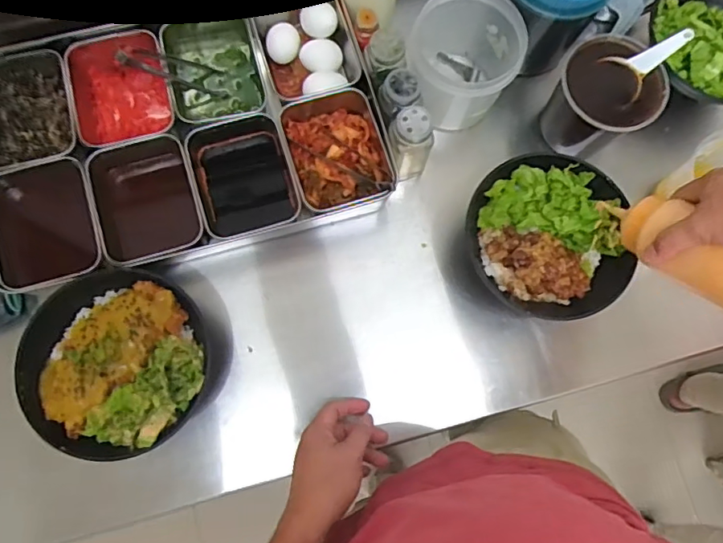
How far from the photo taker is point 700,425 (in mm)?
1352

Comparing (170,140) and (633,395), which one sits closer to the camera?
(170,140)

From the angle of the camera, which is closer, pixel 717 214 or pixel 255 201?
pixel 717 214

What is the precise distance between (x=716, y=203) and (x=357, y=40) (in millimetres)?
403

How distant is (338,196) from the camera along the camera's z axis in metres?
0.603

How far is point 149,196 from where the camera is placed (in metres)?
0.789

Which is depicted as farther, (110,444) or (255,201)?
(255,201)

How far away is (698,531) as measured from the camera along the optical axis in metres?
1.053

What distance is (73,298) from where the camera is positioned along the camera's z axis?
537mm

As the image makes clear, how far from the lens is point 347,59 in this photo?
652 mm

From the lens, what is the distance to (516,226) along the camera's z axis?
0.581 m

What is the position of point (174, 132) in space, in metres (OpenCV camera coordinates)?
(-0.207, -0.154, 0.585)

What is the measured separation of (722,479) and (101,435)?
1.452m

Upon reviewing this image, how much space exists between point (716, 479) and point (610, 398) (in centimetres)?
31.1

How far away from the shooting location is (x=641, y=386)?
1.377 m

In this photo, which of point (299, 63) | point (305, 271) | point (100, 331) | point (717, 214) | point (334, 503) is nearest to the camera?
point (717, 214)

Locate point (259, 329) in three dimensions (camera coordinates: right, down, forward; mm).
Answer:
(-267, 152, 1377)

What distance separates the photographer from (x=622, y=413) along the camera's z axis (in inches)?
53.85

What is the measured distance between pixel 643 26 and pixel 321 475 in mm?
626

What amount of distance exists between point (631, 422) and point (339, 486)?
1157 mm

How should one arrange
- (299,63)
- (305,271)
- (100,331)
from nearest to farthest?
(100,331) → (299,63) → (305,271)

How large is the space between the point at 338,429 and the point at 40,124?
19.33 inches

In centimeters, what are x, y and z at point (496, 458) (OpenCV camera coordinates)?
(13.7, 18.9, 53.4)
